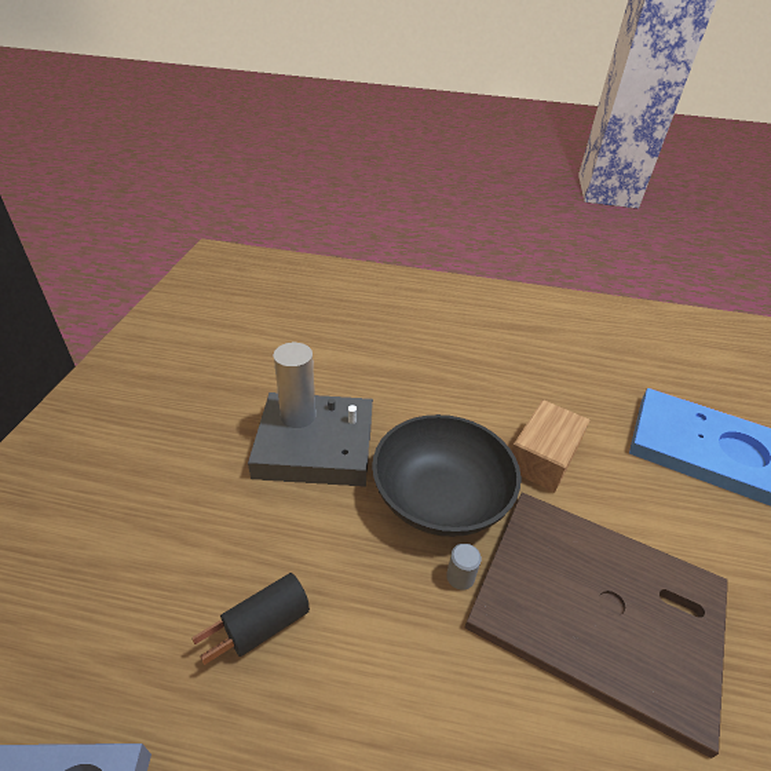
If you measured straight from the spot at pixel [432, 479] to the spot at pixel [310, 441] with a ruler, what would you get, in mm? 95
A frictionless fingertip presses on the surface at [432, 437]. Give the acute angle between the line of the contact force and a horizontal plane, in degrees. 36
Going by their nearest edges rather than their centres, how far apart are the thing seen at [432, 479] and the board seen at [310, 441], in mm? 8
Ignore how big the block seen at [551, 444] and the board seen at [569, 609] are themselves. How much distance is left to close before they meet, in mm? 17
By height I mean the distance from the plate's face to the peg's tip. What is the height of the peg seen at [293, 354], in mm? 61
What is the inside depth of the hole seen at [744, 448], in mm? 8
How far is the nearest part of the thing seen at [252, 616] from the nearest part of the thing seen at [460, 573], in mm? 88
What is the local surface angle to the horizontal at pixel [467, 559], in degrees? 2
